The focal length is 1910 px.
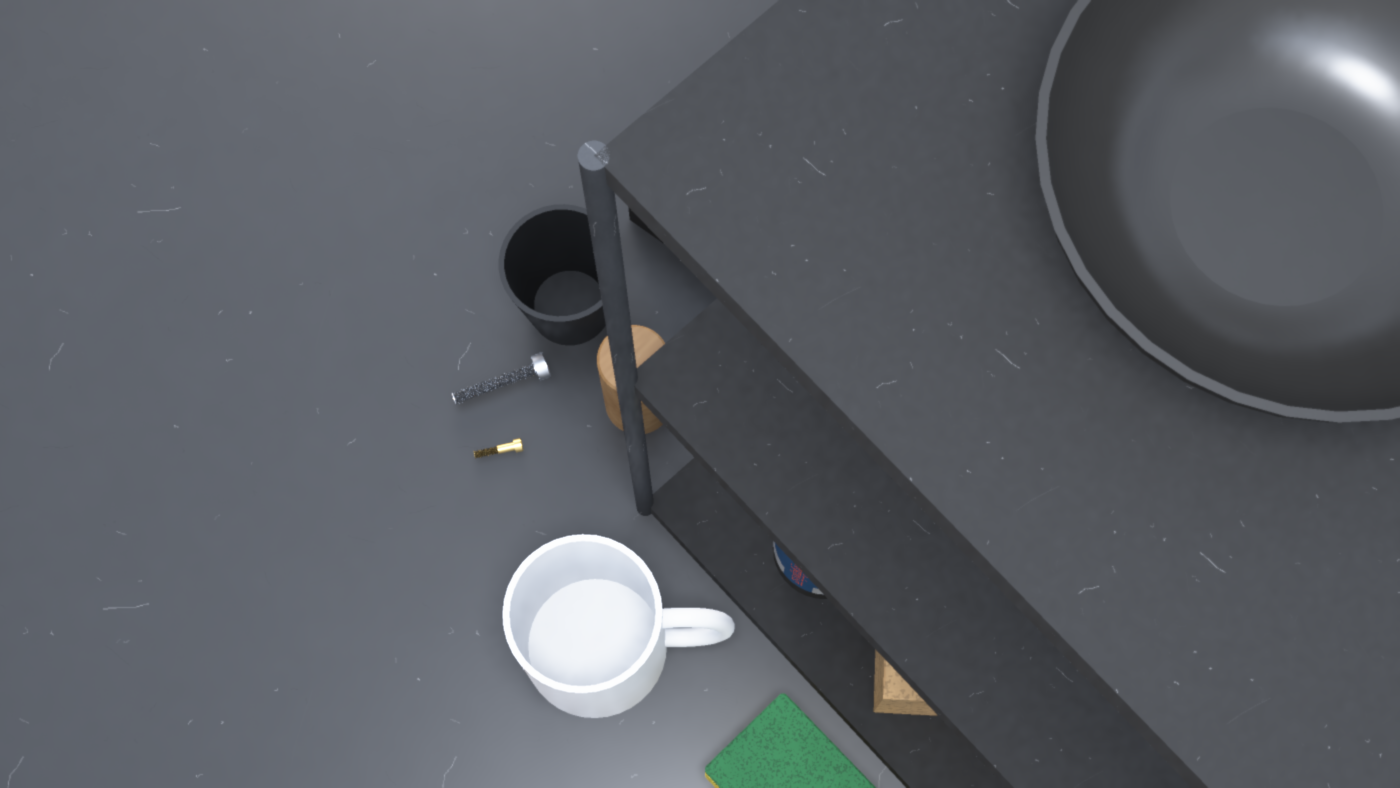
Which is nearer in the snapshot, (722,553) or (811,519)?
(811,519)

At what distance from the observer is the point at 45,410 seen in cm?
109.3

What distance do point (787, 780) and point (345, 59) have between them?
1.653 feet

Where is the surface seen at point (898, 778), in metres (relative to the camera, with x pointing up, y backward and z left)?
(-0.207, -1.031, -0.107)

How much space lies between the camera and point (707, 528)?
105.8 cm

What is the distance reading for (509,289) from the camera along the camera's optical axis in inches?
40.66

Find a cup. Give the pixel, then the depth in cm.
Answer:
(554, 273), 110.9 cm

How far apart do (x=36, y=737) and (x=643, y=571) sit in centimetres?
35.9

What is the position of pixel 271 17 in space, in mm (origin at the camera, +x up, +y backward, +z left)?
(229, -1161, 260)

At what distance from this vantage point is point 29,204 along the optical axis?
3.702 feet

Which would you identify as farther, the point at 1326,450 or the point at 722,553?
the point at 722,553

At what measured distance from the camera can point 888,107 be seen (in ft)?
1.965

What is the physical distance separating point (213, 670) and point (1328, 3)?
70.9 cm

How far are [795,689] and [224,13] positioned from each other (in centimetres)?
53.3

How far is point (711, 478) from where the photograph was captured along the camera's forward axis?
1.065 meters

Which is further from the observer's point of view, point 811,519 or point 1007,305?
point 811,519

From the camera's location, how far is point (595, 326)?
107.3 centimetres

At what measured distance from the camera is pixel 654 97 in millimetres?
1145
